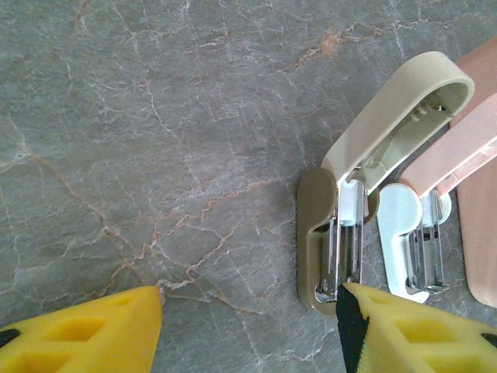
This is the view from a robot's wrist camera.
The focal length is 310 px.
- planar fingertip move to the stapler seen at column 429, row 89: 56 mm to the right, 58 mm up.
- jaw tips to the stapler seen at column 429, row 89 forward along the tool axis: 30 mm.
